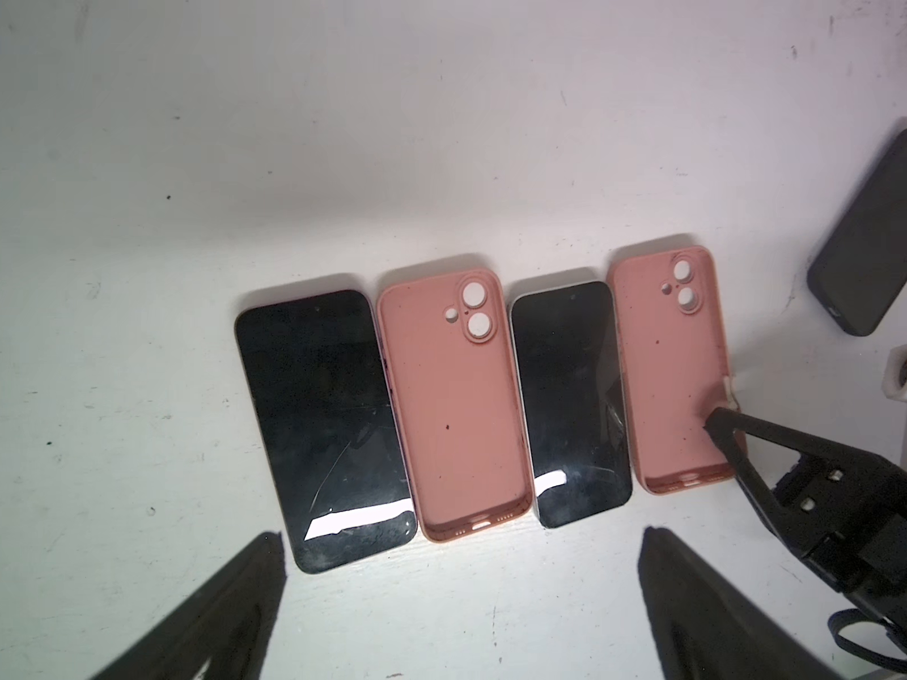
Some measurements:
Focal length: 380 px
with the bare black phone stationary, does the gripper need to move left to line up with it? Reply YES or NO.
YES
Looking from the black case near <883, 230> in the image, is the empty pink phone case near <450, 412> up or down?
down
Keeping the black case near <883, 230> where it is, which way must the empty pink phone case near <450, 412> be moved to reach it, right or left?
right
With respect to the picture, does the black case near <883, 230> head down or up to reach the bare black phone?
down
